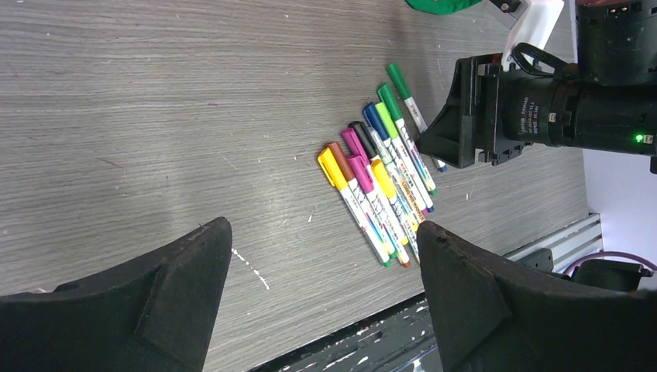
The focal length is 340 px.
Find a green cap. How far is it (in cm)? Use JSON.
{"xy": [393, 69], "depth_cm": 36.6}
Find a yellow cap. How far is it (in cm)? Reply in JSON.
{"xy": [327, 159], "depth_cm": 31.5}
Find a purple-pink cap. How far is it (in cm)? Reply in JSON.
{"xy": [356, 162], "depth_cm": 32.7}
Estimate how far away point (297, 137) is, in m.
0.31
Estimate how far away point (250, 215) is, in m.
0.28
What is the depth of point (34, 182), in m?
0.21
